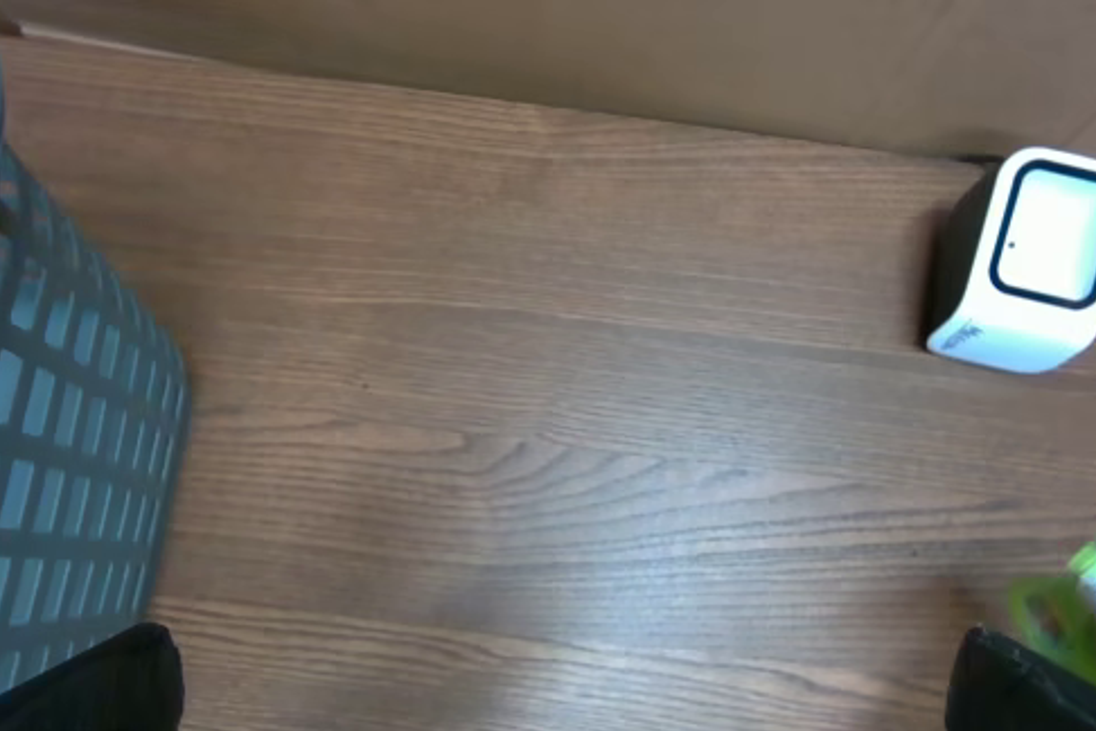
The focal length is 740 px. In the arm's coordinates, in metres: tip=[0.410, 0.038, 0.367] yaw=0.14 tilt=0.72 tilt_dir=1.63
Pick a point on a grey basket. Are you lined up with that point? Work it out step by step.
Grey basket: pixel (7, 375)
Where the gripper would land if lowered vertically: (508, 618)
Offset right in the picture ~ -0.194 m
Offset up in the picture ~ 0.089 m
Picture right, in the arm's axes = (cos(yaw), sin(yaw)) = (cos(0.14), sin(0.14)) = (0.990, 0.140)
Picture up, in the arm's axes = (-sin(yaw), cos(yaw)) = (-0.140, 0.990)
Move = offset right * picture right + offset up * picture up = -0.194 * (0.990, 0.140) + 0.089 * (-0.140, 0.990) = (-0.205, 0.061) m
Target = tip + move = (0.410, 0.038) + (-0.205, 0.061) = (0.205, 0.099) m
Length of the move = sqrt((-0.205)**2 + 0.061**2) = 0.214 m
Lined up (within 0.02 m)? 0.214 >= 0.02, so no
